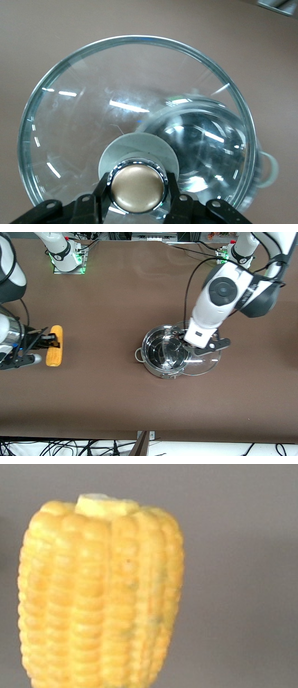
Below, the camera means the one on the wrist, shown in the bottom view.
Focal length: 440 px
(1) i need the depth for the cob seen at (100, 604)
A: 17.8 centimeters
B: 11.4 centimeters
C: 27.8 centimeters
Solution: B
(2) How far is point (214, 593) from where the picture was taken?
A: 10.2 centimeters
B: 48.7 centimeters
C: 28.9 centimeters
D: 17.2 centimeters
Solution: B
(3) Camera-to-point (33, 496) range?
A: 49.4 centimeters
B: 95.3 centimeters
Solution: A
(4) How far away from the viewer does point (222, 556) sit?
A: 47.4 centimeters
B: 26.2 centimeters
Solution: A
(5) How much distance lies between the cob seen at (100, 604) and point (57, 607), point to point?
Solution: 1.2 centimeters.
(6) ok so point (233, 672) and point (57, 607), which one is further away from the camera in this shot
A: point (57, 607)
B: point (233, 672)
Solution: B
